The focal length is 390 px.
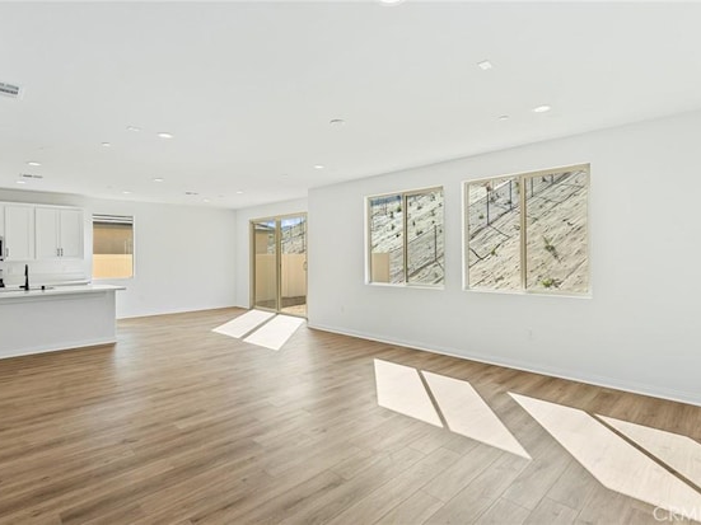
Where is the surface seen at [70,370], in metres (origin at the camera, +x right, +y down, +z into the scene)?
(-3.41, 1.32, 4.56)

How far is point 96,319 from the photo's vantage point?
597cm

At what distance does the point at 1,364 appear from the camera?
189 inches

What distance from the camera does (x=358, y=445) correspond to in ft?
9.36

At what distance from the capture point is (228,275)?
33.9 feet

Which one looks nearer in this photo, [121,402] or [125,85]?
[125,85]

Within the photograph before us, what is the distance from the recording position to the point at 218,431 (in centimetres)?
302

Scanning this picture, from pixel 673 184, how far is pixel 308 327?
5.70 metres

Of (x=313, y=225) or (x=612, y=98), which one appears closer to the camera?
(x=612, y=98)

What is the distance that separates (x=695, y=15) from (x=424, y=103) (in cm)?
170

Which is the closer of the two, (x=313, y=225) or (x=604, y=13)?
(x=604, y=13)

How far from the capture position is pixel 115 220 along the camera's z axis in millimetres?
8413

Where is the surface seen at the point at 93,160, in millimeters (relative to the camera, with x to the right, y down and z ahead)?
(-3459, -1367, 5042)

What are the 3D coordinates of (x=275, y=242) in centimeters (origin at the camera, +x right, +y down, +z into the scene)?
(-184, -49, 937)

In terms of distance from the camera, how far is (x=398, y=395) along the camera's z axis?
388 centimetres

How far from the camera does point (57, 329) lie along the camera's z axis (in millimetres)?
5574

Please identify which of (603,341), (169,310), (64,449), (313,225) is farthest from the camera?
(169,310)

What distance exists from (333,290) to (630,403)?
14.9 feet

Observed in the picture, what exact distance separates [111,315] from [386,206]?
15.9 ft

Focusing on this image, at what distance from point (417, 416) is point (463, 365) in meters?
1.80

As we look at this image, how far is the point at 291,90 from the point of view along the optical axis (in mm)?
3058

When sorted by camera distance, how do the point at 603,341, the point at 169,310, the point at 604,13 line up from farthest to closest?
1. the point at 169,310
2. the point at 603,341
3. the point at 604,13

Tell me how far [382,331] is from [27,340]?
5.24 meters
